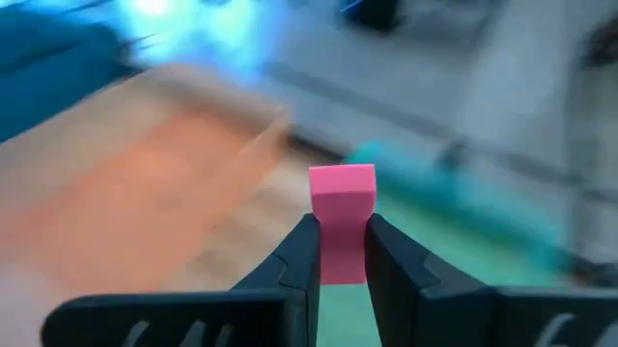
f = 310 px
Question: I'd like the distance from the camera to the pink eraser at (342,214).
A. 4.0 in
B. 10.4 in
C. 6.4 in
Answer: A

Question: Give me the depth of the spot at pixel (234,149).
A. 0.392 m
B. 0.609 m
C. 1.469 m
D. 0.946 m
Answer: A

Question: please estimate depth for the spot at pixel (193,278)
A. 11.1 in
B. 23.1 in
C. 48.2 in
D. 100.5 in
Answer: A

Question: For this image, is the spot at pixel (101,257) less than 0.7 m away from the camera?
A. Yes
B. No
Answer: A

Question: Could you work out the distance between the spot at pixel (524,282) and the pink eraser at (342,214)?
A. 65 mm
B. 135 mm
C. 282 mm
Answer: C

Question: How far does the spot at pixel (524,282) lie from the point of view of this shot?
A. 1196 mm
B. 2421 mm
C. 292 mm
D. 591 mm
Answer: C

